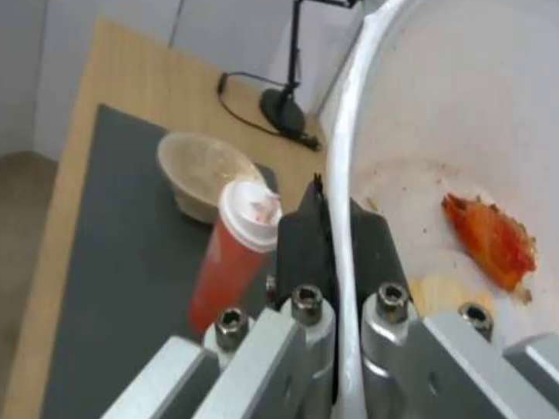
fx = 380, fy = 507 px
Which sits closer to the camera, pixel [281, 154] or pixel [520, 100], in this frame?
pixel [520, 100]
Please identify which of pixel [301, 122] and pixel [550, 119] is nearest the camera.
pixel [550, 119]
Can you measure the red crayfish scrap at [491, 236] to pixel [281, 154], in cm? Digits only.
79.6
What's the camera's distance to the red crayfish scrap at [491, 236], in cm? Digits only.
20.6
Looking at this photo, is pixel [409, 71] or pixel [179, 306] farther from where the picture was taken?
pixel [179, 306]
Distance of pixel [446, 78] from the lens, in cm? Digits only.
19.1
